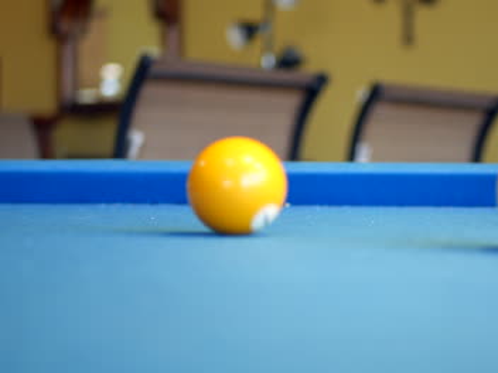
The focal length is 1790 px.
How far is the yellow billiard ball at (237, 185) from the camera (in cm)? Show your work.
Endpoints: (186, 185), (288, 185)
Physical span ≈ 5.1 cm
Apparent span = 288 - 186 = 102 px
Depth = focal length × physical span / apparent span = 1790 × 5.1 / 102 = 89.5 cm
